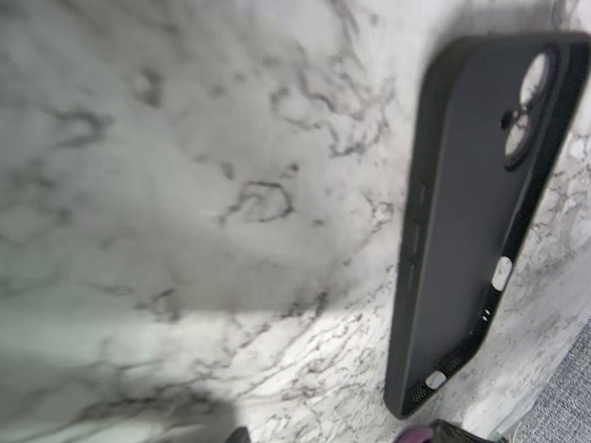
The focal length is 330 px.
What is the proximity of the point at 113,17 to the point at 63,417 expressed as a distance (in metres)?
0.066

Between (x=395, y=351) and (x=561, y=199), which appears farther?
(x=561, y=199)

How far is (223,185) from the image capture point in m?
0.067

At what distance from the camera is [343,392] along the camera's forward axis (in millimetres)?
124

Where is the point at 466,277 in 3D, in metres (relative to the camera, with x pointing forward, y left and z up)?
(0.140, -0.078, -0.024)

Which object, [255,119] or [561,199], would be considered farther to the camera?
[561,199]

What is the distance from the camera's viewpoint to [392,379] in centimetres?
13.4

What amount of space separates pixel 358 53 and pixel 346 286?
5.8cm

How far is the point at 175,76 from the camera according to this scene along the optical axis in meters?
0.056

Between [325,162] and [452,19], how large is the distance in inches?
1.83

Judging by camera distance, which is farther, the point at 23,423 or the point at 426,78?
the point at 426,78

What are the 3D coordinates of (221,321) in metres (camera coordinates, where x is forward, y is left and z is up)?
(0.078, 0.017, -0.022)

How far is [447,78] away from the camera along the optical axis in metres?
0.080

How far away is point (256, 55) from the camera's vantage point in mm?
61

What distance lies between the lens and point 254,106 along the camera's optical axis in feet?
0.211

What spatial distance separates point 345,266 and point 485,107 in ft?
0.204

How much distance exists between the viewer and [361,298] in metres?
0.106
